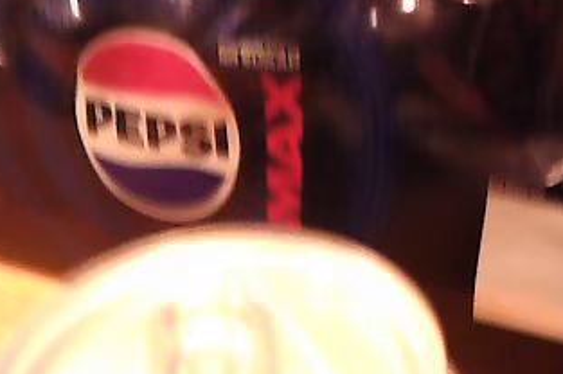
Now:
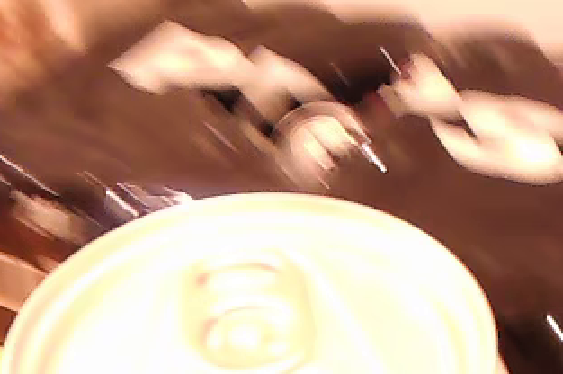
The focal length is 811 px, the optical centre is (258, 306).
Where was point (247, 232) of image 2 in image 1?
moved
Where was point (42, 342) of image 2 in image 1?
moved
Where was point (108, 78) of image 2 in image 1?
out of view
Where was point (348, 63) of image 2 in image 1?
out of view
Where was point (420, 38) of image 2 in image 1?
out of view
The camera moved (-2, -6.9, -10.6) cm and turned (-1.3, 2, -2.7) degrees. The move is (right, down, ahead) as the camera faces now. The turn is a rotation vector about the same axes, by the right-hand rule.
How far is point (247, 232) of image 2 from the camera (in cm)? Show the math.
Same point in image 1: it moved, so can't triangulate
Estimated depth ≈ 10.2 cm
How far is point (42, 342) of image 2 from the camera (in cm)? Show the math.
Same point in image 1: it moved, so can't triangulate
Estimated depth ≈ 8.9 cm
